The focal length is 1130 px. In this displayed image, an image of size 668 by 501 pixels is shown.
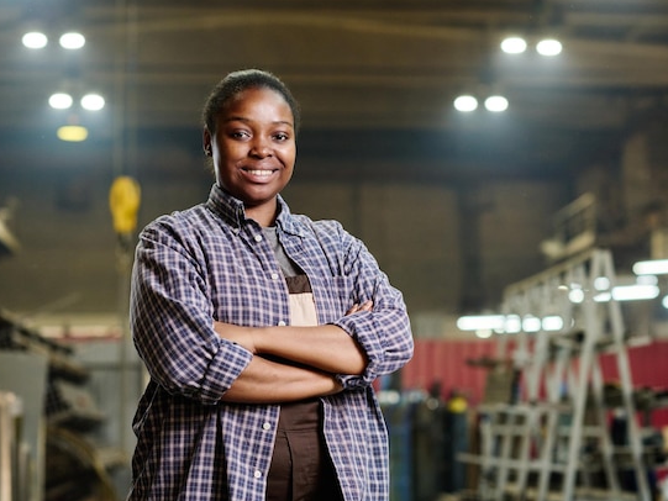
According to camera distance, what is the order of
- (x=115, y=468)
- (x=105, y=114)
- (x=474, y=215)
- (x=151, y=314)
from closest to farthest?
(x=151, y=314)
(x=115, y=468)
(x=105, y=114)
(x=474, y=215)

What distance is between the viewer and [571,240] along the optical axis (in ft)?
48.8

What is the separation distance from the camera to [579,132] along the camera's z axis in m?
14.0

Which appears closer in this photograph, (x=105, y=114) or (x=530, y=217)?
(x=105, y=114)

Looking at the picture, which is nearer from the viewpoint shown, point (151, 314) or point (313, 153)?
point (151, 314)

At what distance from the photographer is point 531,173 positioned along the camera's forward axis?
14.9 meters

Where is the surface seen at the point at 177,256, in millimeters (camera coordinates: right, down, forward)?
(-221, 8, 1594)

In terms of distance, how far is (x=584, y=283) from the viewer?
6.68 meters

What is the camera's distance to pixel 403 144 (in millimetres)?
14726

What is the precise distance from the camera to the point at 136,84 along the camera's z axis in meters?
11.1

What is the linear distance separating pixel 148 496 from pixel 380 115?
39.4ft

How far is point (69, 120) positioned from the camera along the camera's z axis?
7.44 m

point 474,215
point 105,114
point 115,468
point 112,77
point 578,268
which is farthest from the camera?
point 474,215

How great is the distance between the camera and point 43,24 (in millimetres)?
6455

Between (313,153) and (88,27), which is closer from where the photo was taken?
(88,27)

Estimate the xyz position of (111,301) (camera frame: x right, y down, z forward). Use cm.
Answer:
(-296, 68, 1502)

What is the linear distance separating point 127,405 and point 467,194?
22.9 ft

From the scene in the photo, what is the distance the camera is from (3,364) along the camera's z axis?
5.60 meters

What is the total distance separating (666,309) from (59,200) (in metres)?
7.88

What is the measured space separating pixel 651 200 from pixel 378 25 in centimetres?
518

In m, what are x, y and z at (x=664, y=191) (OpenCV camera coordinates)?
(3.88, -0.69, 13.25)

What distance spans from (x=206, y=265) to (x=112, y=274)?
541 inches

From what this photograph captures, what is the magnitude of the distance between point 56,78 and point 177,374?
870cm
